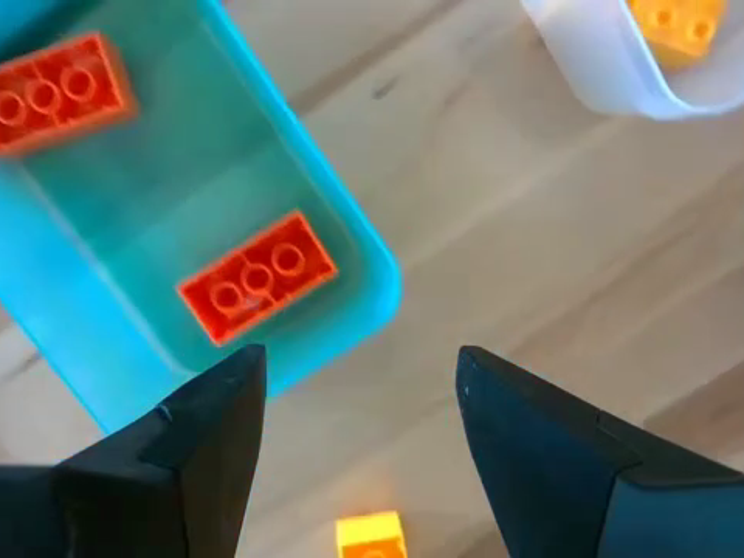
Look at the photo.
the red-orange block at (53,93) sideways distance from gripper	left 127 mm
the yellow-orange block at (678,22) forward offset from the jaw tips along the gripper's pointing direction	131 mm
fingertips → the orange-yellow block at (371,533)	176 mm
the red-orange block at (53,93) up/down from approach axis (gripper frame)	up 59 mm
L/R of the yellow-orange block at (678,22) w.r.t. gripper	right
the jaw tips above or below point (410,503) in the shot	above
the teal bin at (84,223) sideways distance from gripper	left 126 mm
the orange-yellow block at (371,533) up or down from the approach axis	down
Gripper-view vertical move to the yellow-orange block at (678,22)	up
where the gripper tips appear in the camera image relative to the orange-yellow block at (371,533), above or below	above
